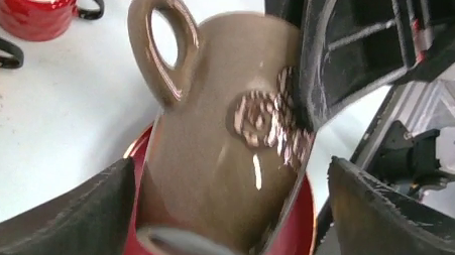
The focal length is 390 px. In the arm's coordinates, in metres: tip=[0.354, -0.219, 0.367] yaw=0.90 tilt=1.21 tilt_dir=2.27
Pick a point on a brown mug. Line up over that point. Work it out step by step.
Brown mug: pixel (223, 135)
Going straight down, the gripper lands at: (230, 158)
Gap right in the image ≈ -0.012 m
Gap up in the image ≈ 0.004 m
Image right, in the arm's axes = (cos(yaw), sin(yaw)) = (cos(0.90), sin(0.90)) = (0.622, 0.783)
Image up, in the arm's axes = (-sin(yaw), cos(yaw)) = (-0.783, 0.622)
Move = gap right · image right + gap up · image up = -0.012 · (0.622, 0.783) + 0.004 · (-0.783, 0.622) = (-0.011, -0.007) m
New position = tip + move = (0.354, -0.219) + (-0.011, -0.007) = (0.343, -0.226) m
Distance to move = √((-0.011)² + (-0.007)²) = 0.013 m
Lined up to begin with (within 0.02 m)? 0.013 < 0.02, so yes
